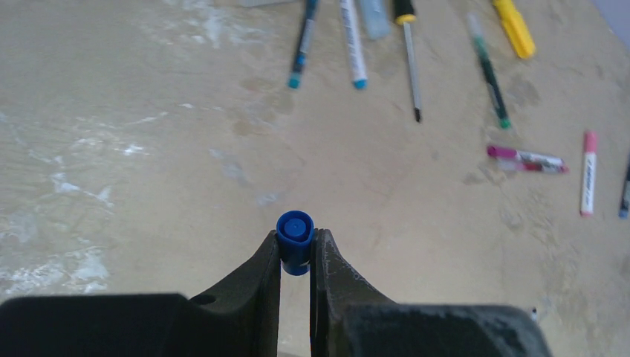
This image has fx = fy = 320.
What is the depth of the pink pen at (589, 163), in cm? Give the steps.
Actual size: about 12.3 cm
Endpoints: (586, 216), (591, 131)
Size in the image = sqrt((591 - 586)^2 + (216 - 131)^2) = 85 px
Distance = focal length * actual size / size in the image = 320 * 12.3 / 85 = 46.3 cm
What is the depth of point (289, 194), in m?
0.283
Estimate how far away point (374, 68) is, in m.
0.312
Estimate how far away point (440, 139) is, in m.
0.351
